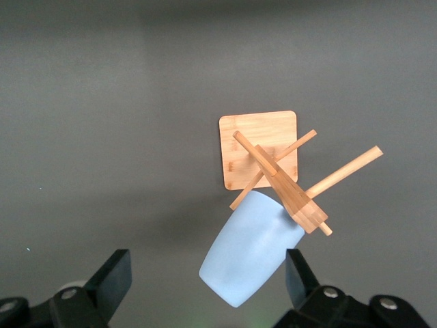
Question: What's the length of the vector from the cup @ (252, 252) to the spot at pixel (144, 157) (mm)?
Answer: About 385mm.

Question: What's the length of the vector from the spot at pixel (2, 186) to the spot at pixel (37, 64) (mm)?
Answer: About 282mm.

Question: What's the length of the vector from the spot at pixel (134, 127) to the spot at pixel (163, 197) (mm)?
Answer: About 166mm.

